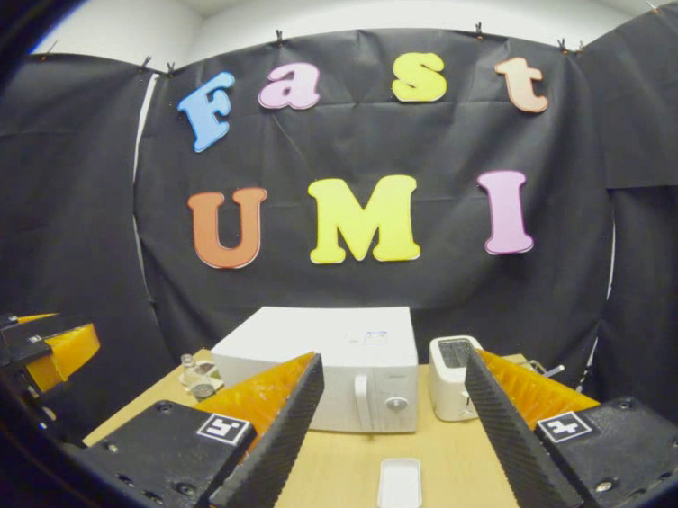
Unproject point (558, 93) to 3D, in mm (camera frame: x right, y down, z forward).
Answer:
(781, -687, 654)

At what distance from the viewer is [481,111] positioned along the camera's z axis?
76.3 cm

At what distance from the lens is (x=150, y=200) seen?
3.096ft

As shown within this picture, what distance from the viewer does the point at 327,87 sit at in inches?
33.45

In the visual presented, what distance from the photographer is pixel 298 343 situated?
55.6 cm

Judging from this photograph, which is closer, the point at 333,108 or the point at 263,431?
the point at 263,431

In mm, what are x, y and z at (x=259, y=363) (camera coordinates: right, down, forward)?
(-163, 244, 514)

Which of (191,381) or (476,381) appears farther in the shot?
(191,381)

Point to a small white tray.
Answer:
(399, 484)

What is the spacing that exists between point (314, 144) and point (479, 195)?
0.568 metres

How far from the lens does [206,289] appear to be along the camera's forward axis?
971 mm

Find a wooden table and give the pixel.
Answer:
(345,491)

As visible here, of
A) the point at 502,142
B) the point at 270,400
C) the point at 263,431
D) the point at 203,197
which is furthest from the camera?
the point at 203,197

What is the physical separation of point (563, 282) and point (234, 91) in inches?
56.59

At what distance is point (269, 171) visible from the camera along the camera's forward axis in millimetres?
892

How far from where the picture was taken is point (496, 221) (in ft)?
2.606

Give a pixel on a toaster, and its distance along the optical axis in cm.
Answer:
[452, 373], 50.7 cm

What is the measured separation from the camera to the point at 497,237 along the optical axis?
798mm

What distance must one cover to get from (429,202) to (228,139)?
2.435 feet

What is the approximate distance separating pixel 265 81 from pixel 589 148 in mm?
1233

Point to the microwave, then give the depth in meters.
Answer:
(334,364), 0.474 meters
